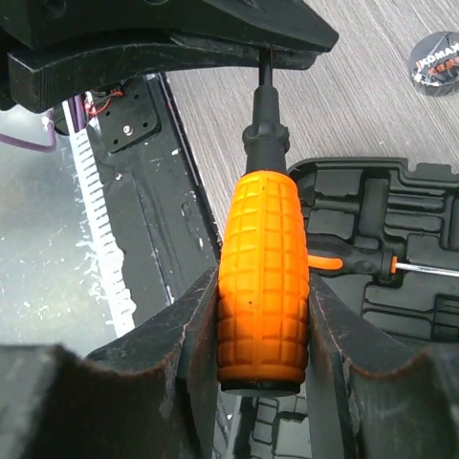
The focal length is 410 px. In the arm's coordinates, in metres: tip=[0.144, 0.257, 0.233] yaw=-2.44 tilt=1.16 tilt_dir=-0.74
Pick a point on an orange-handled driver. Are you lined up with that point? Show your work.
Orange-handled driver: pixel (262, 334)
Where the gripper would land if lowered straight down: (263, 277)
Error right in the image: about 0.012 m
Error up in the image: about -0.020 m
Image right, in the arm's axes = (cos(yaw), sin(yaw)) = (cos(-2.44), sin(-2.44)) = (-0.764, -0.645)
Image up, in the arm's axes = (-sin(yaw), cos(yaw)) = (0.645, -0.764)
Move = error right * image right + error up * image up = 0.012 * (-0.764, -0.645) + (-0.020) * (0.645, -0.764) = (-0.022, 0.008) m
New position = tip + move = (0.144, 0.257) + (-0.022, 0.008) = (0.122, 0.265) m
Distance to move = sqrt((-0.022)^2 + 0.008^2) = 0.023 m
Lined up (within 0.02 m)? 0.023 >= 0.02, so no
